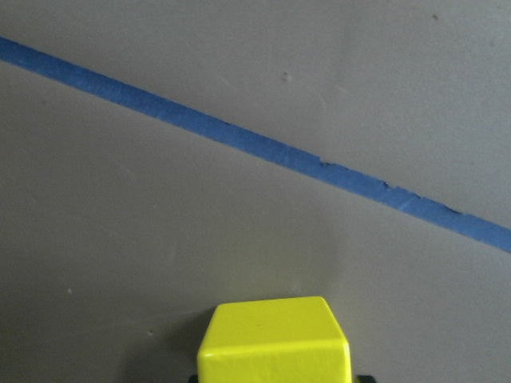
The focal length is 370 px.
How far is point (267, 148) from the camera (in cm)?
16.6
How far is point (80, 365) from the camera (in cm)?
16.9
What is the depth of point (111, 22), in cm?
16.4
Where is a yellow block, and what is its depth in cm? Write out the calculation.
Pixel: (274, 341)
Opposite edges: (203, 339), (346, 339)
Size in pixels = 346 - 203 = 143 px
Real size ≈ 4.9 cm
Depth = focal length * real size / size in pixels = 370 * 4.9 / 143 = 12.7 cm
